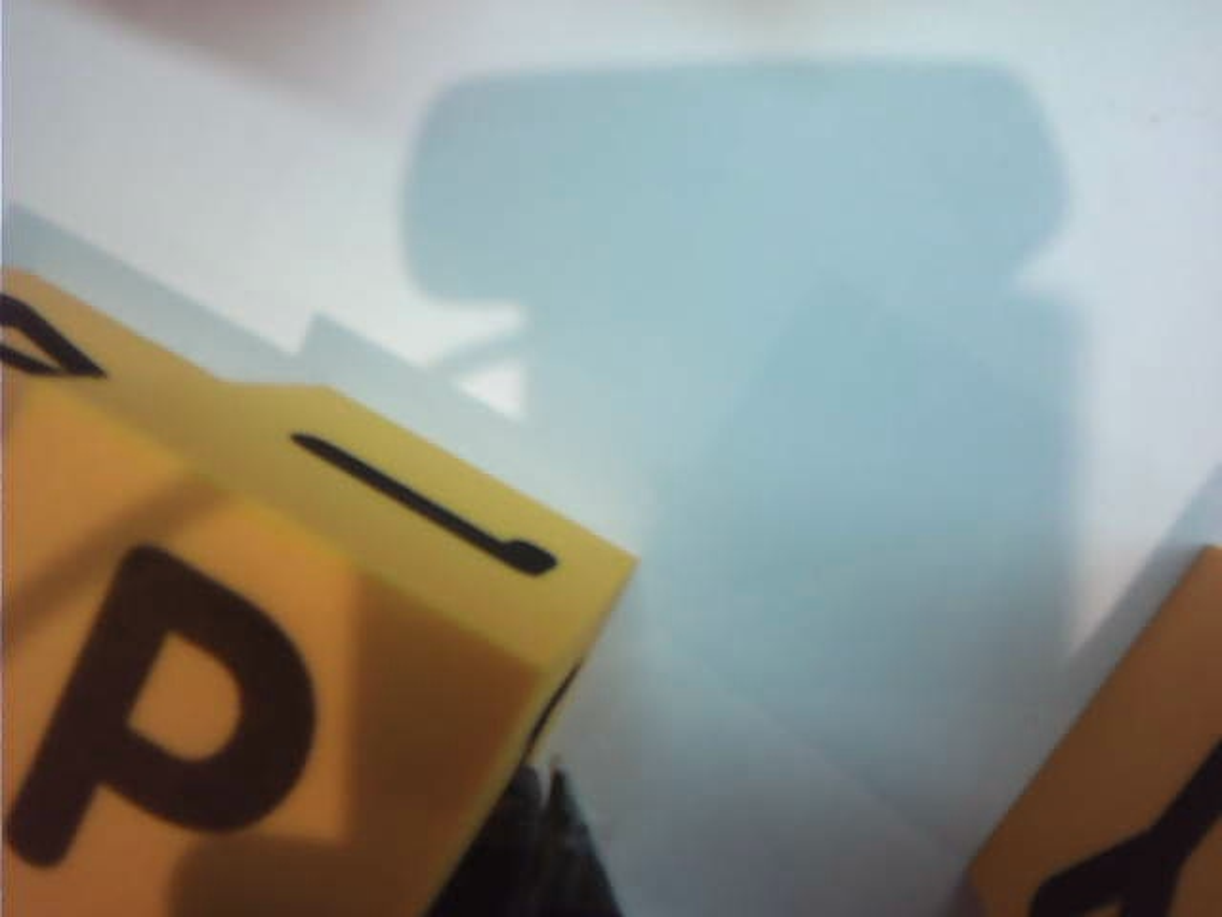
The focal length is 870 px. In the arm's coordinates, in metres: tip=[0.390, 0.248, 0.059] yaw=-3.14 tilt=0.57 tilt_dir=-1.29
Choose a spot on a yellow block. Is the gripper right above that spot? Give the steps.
Yellow block: at (1114, 831)
Spot straight below the gripper: (589, 726)
Offset right in the picture ~ 0.059 m
Offset up in the picture ~ 0.000 m
Picture right, in the arm's axes = (cos(yaw), sin(yaw)) = (cos(-3.14), sin(-3.14)) = (-1.000, -0.002)
Picture up, in the arm's axes = (-sin(yaw), cos(yaw)) = (0.002, -1.000)
Move = offset right * picture right + offset up * picture up = 0.059 * (-1.000, -0.002) + 0.000 * (0.002, -1.000) = (-0.059, 0.000) m
Target = tip + move = (0.390, 0.248) + (-0.059, 0.000) = (0.331, 0.248) m
Distance to move = sqrt((-0.059)**2 + 0.000**2) = 0.059 m
Lined up (within 0.02 m)? 0.059 >= 0.02, so no
